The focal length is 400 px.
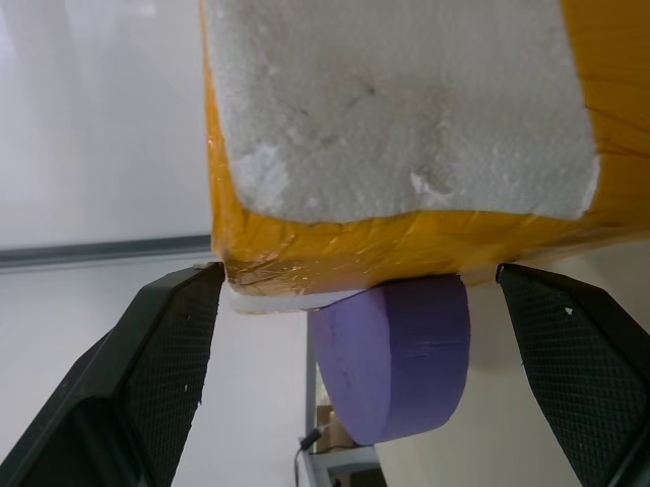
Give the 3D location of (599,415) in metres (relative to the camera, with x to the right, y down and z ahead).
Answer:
(0.045, 0.028, 0.065)

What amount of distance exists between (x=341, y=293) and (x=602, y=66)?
0.252 ft

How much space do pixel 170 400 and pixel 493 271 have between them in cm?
8.2

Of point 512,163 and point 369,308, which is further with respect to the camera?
point 369,308

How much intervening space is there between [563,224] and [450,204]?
2.7cm

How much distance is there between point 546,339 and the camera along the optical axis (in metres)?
0.08

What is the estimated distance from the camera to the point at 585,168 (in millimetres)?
62

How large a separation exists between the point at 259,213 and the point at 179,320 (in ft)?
0.10

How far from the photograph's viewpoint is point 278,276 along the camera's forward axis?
0.271 ft

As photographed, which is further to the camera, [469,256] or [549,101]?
[469,256]

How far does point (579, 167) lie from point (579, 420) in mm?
44

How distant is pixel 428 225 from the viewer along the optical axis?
0.209 ft

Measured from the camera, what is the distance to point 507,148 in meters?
0.06

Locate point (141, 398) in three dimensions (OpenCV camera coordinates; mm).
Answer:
(-28, 23, 61)

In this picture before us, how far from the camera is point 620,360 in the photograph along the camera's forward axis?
6.1 centimetres

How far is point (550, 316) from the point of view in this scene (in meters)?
0.08

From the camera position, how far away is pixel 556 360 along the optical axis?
76 mm

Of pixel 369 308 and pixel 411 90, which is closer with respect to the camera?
pixel 411 90

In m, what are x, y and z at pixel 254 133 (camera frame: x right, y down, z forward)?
(-0.010, -0.016, 0.057)

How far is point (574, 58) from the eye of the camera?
0.06 meters
